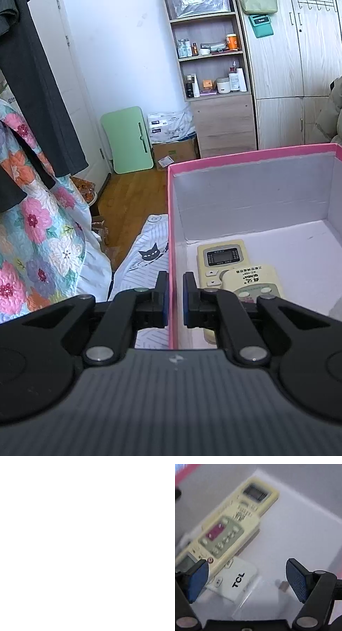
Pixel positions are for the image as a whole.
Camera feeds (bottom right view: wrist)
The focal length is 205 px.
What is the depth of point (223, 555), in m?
0.260
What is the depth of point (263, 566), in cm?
27.9
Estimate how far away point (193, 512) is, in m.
0.314
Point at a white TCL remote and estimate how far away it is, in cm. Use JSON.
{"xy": [238, 581], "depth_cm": 26.3}
